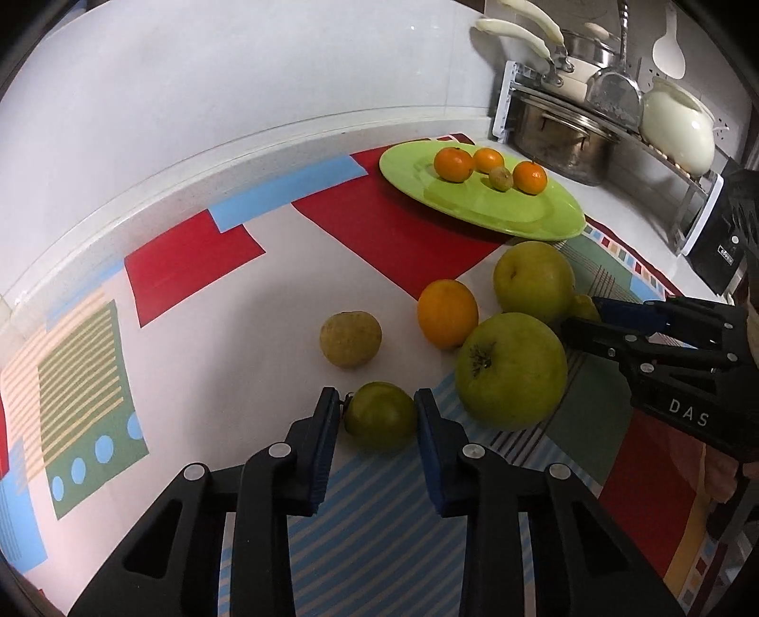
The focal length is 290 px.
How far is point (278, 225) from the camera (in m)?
0.212
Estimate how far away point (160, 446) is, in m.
0.105
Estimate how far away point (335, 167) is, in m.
0.261
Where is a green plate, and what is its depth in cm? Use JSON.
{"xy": [551, 215], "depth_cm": 23.8}
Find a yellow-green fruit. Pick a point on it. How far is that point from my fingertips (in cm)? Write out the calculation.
Where the fingertips would meet: pixel (375, 398), depth ≈ 13.1 cm
Yellow-green fruit: pixel (349, 337), depth ≈ 12.5 cm
Ahead = object depth - fingertip depth = 12.5 - 13.1 = -0.6 cm
Right of the fingertips ≈ -1.1 cm
Down from the fingertips ≈ -2.8 cm
Total distance = √(ahead² + right² + down²) = √((-0.6)² + (-1.1)² + (-2.8)²) = 3.1 cm
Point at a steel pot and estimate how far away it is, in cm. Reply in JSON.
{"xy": [568, 142], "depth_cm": 31.4}
